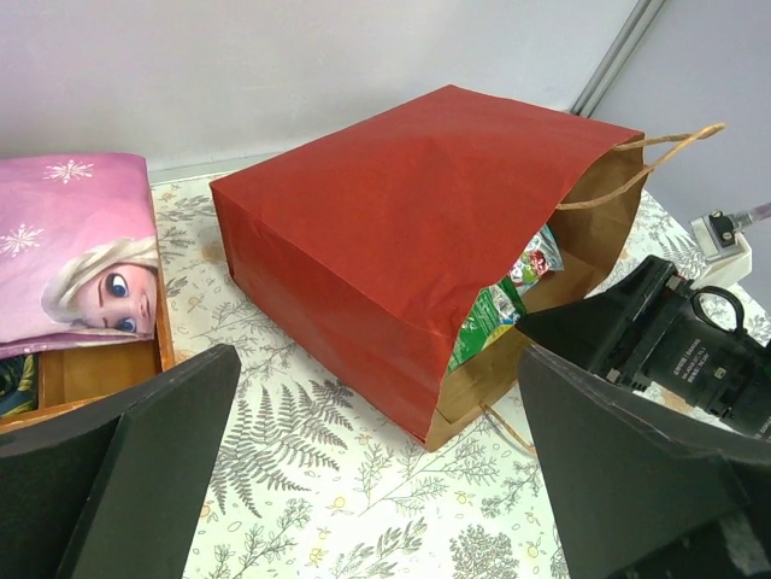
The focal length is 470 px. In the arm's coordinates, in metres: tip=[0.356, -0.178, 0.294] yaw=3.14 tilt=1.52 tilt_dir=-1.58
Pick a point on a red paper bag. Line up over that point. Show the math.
Red paper bag: pixel (365, 235)
Where the gripper would land: (296, 528)
Error right in the picture ≈ 0.017 m
Error up in the picture ≈ 0.170 m
Picture right, in the arm's axes = (cos(yaw), sin(yaw)) = (cos(3.14), sin(3.14)) = (-1.000, 0.002)
Picture up, in the arm's axes = (-sin(yaw), cos(yaw)) = (-0.002, -1.000)
Move = error right × picture right + error up × picture up = 0.017 × (-1.000, 0.002) + 0.170 × (-0.002, -1.000) = (-0.017, -0.170) m
Goal = tip + move = (0.356, -0.178) + (-0.017, -0.170) = (0.339, -0.348) m
Length of the move = √((-0.017)² + (-0.170)²) = 0.171 m
Lined up to begin with (within 0.02 m)? 0.171 ≥ 0.02, so no
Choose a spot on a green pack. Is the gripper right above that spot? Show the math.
Green pack: pixel (496, 310)
Where the gripper would land: (296, 528)
Error right in the picture ≈ 0.158 m
Error up in the picture ≈ 0.177 m
Picture right, in the arm's axes = (cos(yaw), sin(yaw)) = (cos(3.14), sin(3.14)) = (-1.000, 0.002)
Picture up, in the arm's axes = (-sin(yaw), cos(yaw)) = (-0.002, -1.000)
Move = error right × picture right + error up × picture up = 0.158 × (-1.000, 0.002) + 0.177 × (-0.002, -1.000) = (-0.158, -0.177) m
Goal = tip + move = (0.356, -0.178) + (-0.158, -0.177) = (0.198, -0.355) m
Length of the move = √((-0.158)² + (-0.177)²) = 0.237 m
Lined up (within 0.02 m)? 0.237 ≥ 0.02, so no
